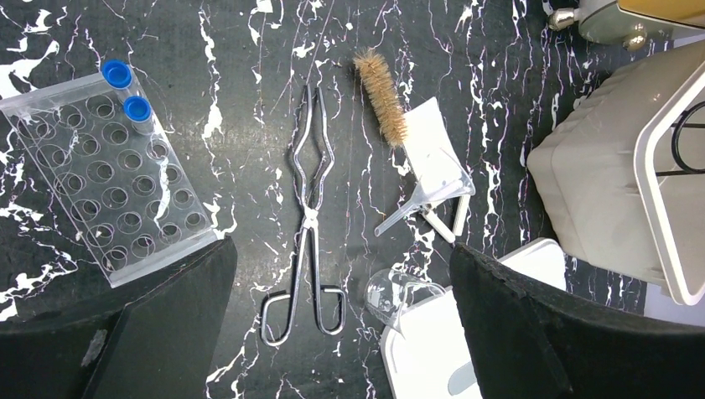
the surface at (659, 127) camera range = 32.7cm
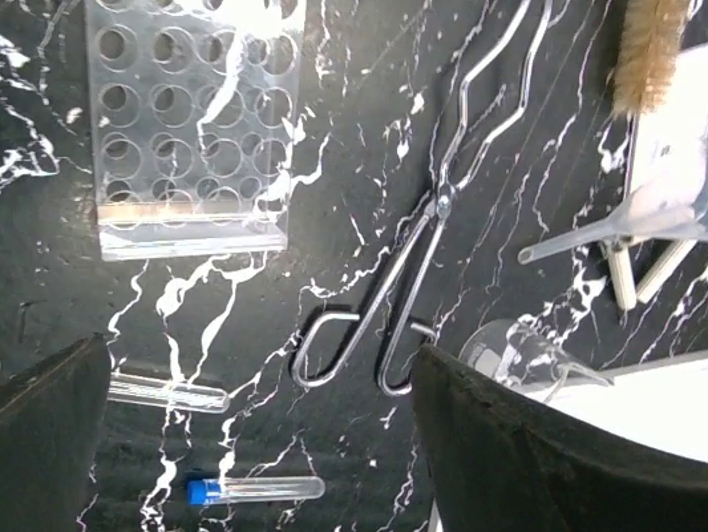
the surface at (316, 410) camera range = 32.8cm
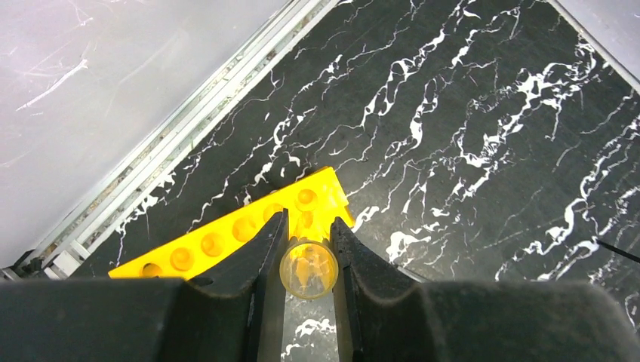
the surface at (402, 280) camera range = 7.9cm
